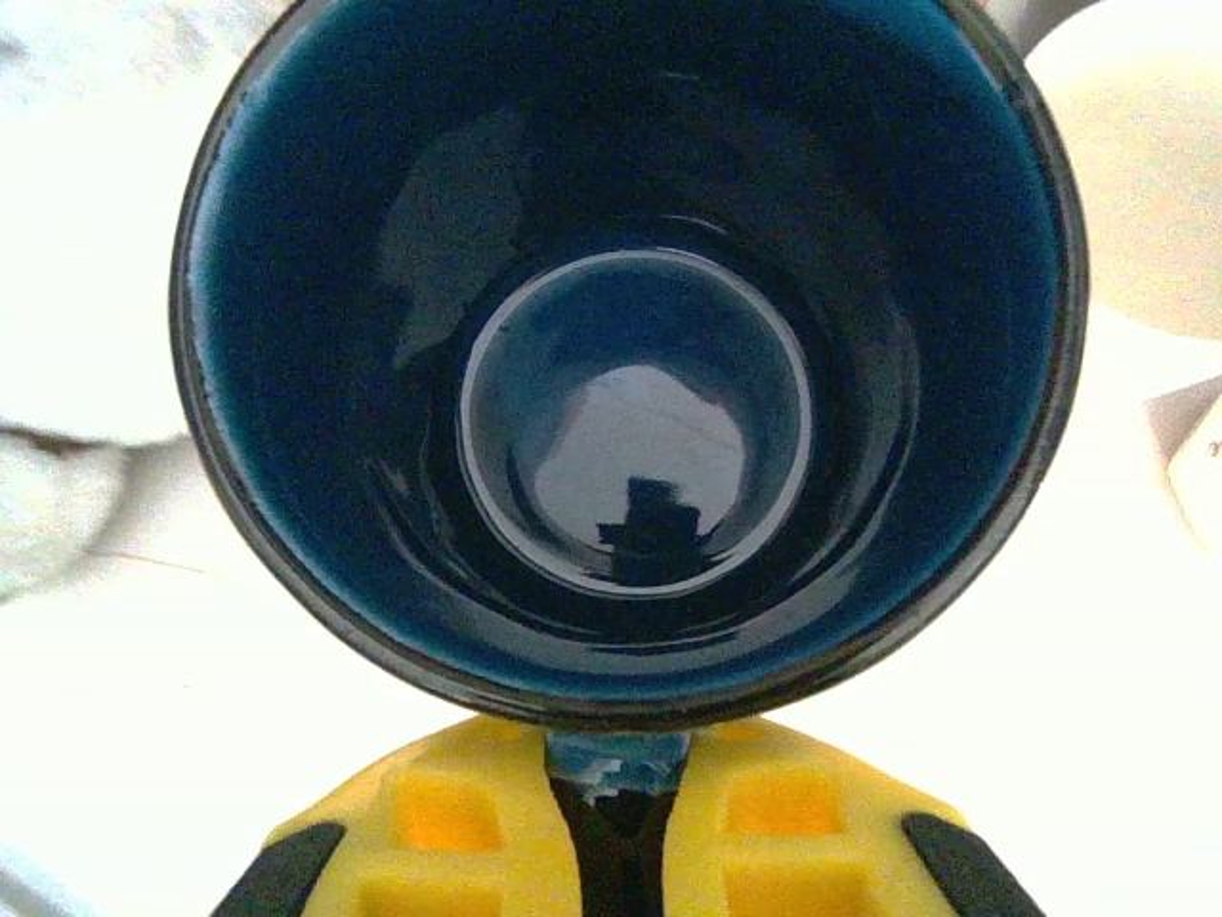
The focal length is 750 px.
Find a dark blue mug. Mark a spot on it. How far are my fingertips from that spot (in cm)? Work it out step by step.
Where the fingertips would meet: pixel (624, 736), depth ≈ 9.4 cm
Dark blue mug: pixel (631, 339), depth ≈ 12.6 cm
Forward = object depth - fingertip depth = 12.6 - 9.4 = 3.2 cm
Right of the fingertips ≈ 0.2 cm
Down from the fingertips ≈ -5.5 cm
Total distance = sqrt(forward^2 + right^2 + down^2) = sqrt(3.2^2 + 0.2^2 + (-5.5)^2) = 6.4 cm
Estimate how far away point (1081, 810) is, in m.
0.219
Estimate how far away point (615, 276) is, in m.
0.125
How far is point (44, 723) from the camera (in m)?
0.239
